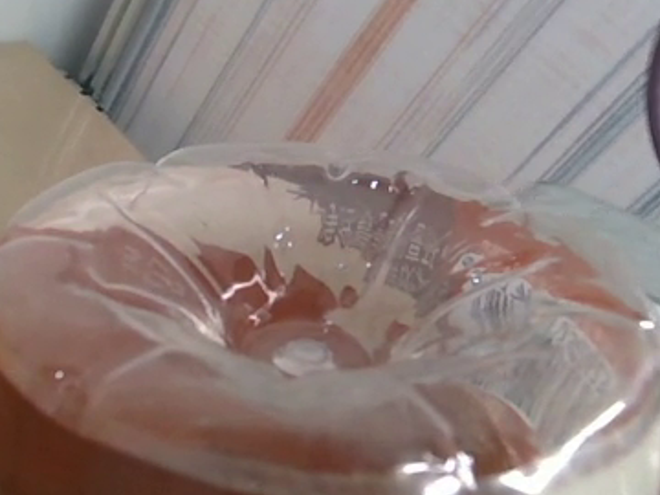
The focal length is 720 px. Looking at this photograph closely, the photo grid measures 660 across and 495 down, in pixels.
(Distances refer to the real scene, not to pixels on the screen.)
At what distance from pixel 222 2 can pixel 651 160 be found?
1.520ft

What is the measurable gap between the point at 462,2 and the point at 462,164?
0.152 metres

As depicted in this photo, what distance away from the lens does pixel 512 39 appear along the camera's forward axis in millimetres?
676

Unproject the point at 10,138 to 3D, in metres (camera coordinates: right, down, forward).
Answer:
(-0.316, -0.108, 0.682)

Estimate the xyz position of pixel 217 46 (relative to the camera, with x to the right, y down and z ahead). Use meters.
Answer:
(-0.128, -0.226, 0.802)

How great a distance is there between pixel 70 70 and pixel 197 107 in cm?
18.8

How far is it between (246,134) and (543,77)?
32.5 centimetres

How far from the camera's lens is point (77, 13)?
2.816ft

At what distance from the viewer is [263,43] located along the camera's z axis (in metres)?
0.779

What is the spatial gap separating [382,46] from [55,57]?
0.426 metres

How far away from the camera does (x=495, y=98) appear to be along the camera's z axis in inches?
27.39

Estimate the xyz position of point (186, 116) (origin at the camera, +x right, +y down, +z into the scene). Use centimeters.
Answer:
(-17.3, -15.6, 84.5)

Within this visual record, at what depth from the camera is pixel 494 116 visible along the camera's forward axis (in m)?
0.701

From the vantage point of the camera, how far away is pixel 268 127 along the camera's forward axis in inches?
31.59

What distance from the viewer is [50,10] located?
81.5cm

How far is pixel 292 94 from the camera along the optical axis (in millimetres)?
780

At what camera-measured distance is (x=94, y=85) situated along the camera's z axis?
0.868 metres

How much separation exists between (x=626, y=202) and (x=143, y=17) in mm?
558
